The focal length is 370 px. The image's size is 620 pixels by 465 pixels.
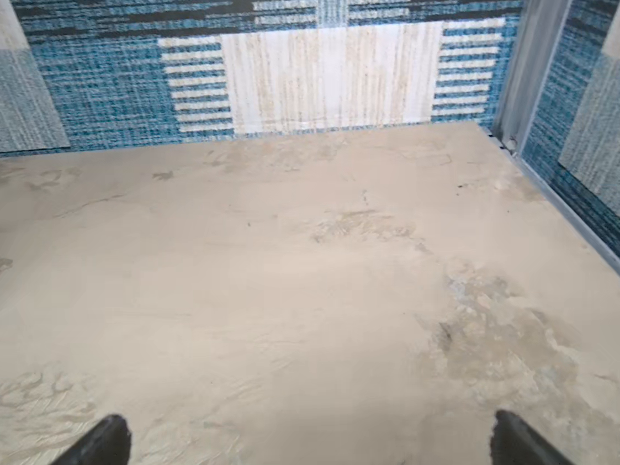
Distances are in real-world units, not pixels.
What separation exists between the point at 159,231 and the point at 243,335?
13.8 cm

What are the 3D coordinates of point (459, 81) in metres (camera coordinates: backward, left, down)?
(-0.452, -0.182, -0.172)

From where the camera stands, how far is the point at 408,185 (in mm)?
370

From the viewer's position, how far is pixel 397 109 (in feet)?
1.522

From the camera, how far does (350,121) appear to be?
46.6cm

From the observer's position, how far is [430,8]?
1.331 feet

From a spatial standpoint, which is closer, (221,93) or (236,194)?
(236,194)

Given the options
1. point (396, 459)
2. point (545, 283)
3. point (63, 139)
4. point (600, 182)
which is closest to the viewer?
point (396, 459)

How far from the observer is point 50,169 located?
0.420 metres

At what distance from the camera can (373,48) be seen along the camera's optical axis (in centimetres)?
42.5

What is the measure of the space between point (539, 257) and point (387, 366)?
0.513ft

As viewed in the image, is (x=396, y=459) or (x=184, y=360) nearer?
(x=396, y=459)

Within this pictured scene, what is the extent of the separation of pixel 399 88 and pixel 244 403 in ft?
1.234

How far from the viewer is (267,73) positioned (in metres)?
0.436

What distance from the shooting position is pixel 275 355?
0.238 m

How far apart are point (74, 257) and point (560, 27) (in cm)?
51.0

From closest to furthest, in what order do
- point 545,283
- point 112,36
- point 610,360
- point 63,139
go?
point 610,360 → point 545,283 → point 112,36 → point 63,139

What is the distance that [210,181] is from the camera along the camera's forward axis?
15.30 inches

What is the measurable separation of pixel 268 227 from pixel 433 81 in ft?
0.907

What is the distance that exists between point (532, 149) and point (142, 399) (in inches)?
18.27

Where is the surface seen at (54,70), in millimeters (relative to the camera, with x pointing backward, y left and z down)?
(-428, 294, -174)

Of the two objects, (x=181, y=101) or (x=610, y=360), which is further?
(x=181, y=101)

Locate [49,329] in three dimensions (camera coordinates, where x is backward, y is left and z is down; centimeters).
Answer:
(-25.8, 18.0, 6.3)
